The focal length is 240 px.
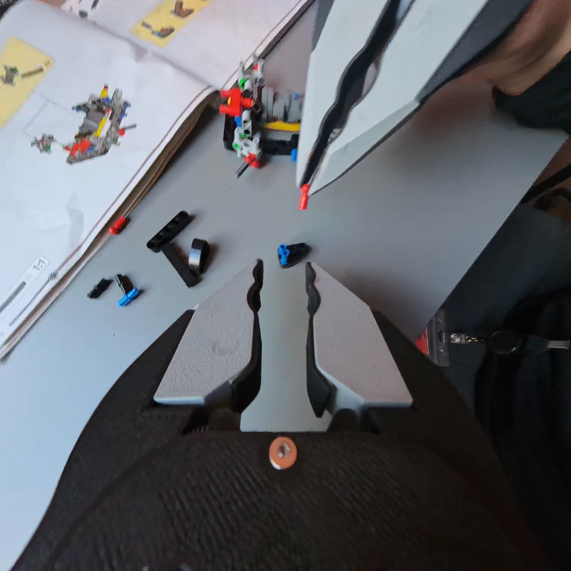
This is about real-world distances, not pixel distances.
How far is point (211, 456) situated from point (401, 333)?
0.224 ft

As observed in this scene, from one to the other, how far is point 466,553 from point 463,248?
209 mm

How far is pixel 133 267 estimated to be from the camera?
178 mm

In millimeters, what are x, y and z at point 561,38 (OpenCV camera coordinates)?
(159, -143, 138)

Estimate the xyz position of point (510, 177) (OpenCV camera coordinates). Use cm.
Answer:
(20.1, -9.6, 21.4)

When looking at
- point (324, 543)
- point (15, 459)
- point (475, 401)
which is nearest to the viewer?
point (324, 543)

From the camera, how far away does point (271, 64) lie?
23.6 cm

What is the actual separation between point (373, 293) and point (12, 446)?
254mm

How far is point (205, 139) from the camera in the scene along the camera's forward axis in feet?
0.689

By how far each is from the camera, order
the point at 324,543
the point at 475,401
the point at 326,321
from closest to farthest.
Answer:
the point at 324,543
the point at 326,321
the point at 475,401

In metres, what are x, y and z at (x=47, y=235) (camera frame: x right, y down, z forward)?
(-0.176, -0.037, 0.177)

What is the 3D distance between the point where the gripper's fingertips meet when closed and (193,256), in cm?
6.8

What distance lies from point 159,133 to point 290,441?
23.5 cm

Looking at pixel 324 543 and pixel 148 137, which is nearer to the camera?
pixel 324 543

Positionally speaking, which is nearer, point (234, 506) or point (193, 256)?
point (234, 506)

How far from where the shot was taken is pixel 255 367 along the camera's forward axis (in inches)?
2.86

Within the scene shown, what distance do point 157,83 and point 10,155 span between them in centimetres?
13.0

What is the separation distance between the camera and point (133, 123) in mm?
197

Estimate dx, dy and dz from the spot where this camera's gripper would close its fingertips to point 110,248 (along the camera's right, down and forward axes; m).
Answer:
(-0.133, -0.013, 0.029)

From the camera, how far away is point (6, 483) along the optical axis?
14.1 centimetres

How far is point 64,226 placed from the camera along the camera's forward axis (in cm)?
17.9

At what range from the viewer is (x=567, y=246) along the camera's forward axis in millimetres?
315

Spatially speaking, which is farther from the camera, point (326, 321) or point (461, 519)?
point (326, 321)

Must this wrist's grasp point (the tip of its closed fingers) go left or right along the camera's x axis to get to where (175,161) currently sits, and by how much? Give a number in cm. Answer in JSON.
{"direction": "left", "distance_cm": 9.3}

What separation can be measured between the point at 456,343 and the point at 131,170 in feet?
1.258

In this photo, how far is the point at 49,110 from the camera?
200mm

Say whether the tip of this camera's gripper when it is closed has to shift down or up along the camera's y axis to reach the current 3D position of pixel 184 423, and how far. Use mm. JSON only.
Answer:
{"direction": "down", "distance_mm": 49}
